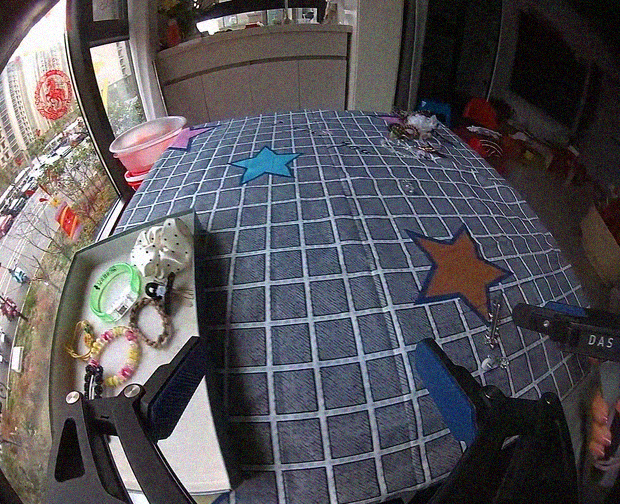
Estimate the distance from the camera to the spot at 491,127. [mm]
1320 mm
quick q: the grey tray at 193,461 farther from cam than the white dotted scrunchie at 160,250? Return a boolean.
false
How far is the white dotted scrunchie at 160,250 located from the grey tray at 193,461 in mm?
206 mm
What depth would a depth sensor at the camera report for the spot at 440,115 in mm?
1361 mm
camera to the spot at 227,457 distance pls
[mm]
119 mm
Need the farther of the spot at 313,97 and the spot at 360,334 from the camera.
the spot at 313,97
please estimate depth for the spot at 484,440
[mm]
39 mm
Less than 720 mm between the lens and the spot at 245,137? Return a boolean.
true
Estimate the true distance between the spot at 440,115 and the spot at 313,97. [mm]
887 mm
